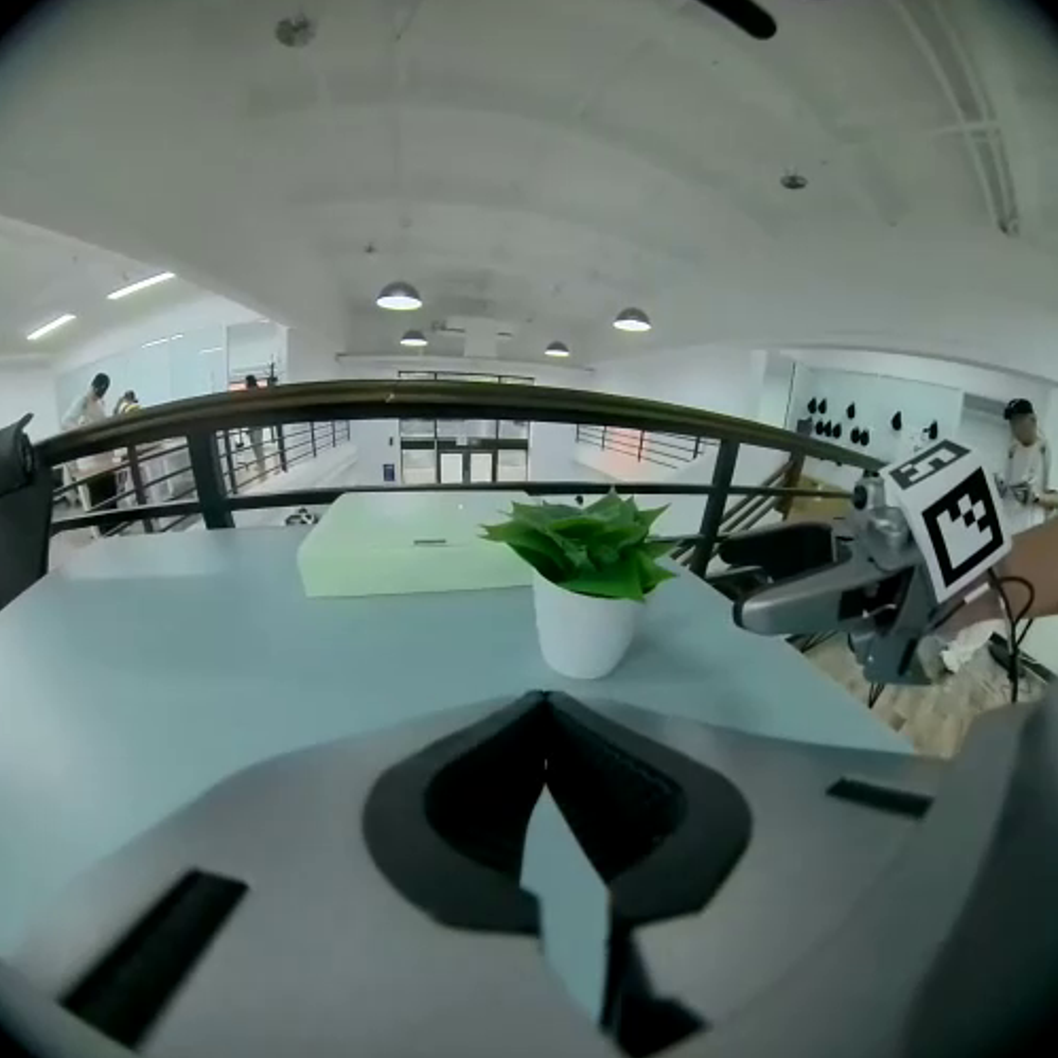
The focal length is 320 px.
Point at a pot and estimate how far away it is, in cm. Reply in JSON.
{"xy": [586, 624], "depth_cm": 23.5}
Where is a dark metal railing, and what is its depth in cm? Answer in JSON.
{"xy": [497, 406], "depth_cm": 63.7}
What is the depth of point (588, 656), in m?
0.250
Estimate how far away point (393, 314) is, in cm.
522.4
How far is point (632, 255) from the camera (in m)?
3.580
